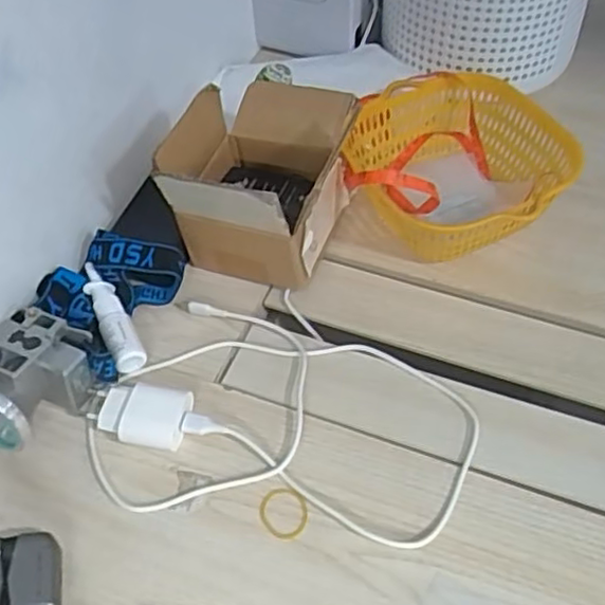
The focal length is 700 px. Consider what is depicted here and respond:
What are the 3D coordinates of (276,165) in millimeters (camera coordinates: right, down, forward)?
(-22, -115, 590)

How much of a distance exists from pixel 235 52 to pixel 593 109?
1.237 ft

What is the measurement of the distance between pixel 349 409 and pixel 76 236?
26.2 centimetres

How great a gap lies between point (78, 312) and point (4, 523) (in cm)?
16.0

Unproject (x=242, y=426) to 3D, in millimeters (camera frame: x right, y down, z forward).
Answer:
(-42, 87, 490)

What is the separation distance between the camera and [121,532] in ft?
1.465

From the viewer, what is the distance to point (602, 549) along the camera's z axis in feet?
1.406

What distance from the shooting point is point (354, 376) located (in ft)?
1.691

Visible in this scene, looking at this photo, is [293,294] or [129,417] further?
[293,294]

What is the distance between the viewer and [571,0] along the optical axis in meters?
0.651

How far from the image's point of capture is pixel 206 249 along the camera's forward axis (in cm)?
55.7

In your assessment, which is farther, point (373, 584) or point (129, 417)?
point (129, 417)

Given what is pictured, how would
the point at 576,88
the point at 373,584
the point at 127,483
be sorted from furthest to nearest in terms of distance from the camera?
the point at 576,88 > the point at 127,483 > the point at 373,584

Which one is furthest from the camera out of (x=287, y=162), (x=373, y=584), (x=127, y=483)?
(x=287, y=162)

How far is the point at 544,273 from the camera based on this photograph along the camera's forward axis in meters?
0.577

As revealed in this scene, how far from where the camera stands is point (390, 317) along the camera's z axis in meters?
0.545

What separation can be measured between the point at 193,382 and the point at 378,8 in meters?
0.463

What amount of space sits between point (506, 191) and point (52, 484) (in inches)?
16.98

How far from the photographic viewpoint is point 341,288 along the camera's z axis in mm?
570

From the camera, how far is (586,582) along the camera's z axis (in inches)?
16.39

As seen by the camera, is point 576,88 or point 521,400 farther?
point 576,88

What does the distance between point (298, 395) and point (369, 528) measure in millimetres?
109

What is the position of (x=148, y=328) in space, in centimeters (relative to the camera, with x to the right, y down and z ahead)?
(-12.1, 2.0, 55.0)
